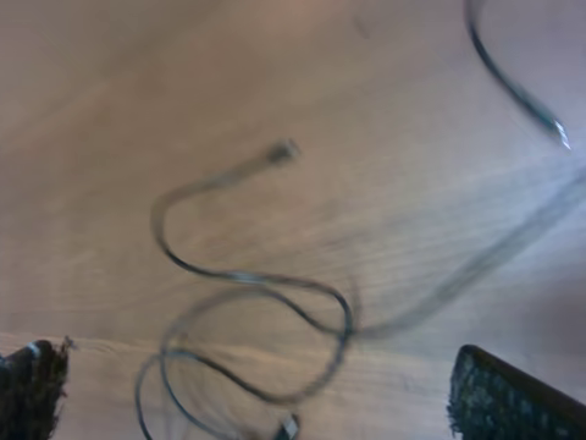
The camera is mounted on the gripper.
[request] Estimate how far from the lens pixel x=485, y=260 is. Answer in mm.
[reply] About 274 mm.
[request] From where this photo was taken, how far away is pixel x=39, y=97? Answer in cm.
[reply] The depth is 61.1 cm.
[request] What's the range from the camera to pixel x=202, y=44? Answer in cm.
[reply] Looks like 44.3 cm.
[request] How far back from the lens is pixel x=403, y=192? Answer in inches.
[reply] 12.1 in, roughly.
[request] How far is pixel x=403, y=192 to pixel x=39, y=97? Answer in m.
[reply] approx 0.609 m
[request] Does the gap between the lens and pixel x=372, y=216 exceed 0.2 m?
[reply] yes
